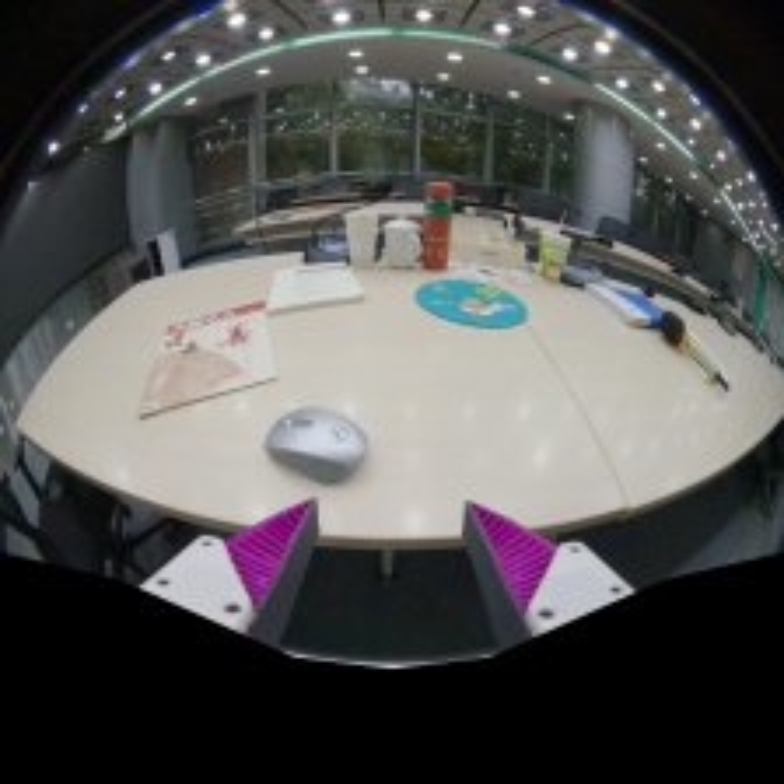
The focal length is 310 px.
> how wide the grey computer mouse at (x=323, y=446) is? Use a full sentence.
The real-world width of the grey computer mouse at (x=323, y=446) is close to 2.3 in.
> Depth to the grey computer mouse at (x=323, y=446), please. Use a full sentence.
The z-distance from the camera to the grey computer mouse at (x=323, y=446) is 9.7 in.
